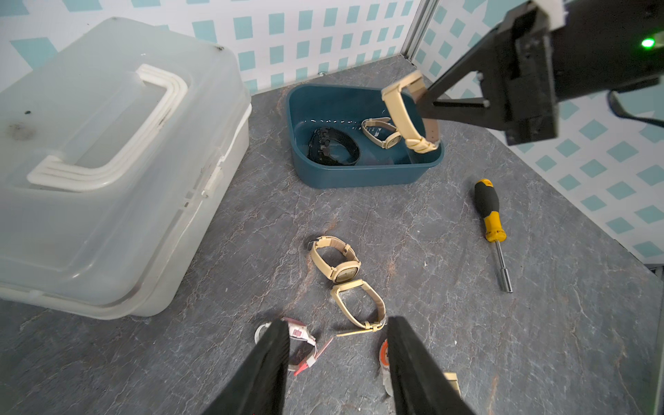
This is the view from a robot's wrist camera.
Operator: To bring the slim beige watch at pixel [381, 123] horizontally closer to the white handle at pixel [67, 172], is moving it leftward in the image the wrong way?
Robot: No
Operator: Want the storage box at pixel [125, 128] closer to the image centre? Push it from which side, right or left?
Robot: Left
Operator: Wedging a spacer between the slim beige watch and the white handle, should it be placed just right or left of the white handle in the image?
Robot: Right
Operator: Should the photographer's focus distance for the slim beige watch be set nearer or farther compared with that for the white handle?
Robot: Farther
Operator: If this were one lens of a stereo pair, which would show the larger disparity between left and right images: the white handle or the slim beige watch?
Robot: The white handle
